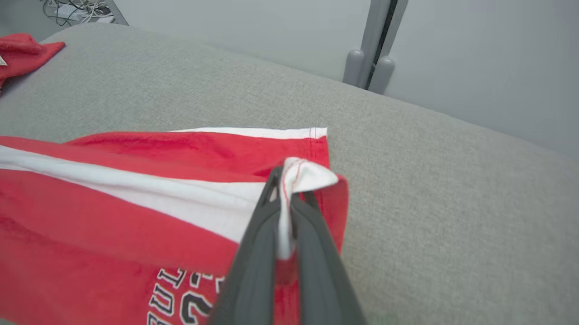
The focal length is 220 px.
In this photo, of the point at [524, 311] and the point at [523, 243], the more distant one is the point at [523, 243].
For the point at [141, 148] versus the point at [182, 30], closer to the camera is the point at [141, 148].
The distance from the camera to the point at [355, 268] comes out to 16.6 centimetres.
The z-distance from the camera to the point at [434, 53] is 42.5 centimetres.
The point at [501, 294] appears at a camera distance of 15.3 centimetres.
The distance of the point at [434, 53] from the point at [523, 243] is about 39.0 centimetres.
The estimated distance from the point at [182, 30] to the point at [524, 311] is 95.7 centimetres.
